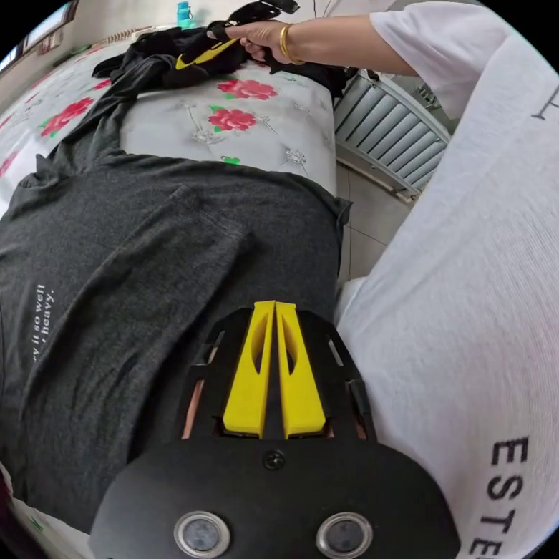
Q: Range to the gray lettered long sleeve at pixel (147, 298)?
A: 0.158 m
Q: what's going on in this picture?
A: someone in a white top is handling a dark gray garment on a flower-patterned bed, with a black and yellow gripper in the foreground and another one in their hand.
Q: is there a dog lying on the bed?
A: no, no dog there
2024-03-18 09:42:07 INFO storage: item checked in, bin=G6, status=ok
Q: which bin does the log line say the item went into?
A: bin G6
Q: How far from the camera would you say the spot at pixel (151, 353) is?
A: 0.143 m
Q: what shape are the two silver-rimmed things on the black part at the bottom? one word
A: round
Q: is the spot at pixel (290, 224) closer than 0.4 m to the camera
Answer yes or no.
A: Yes
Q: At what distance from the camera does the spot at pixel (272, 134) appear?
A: 0.285 m
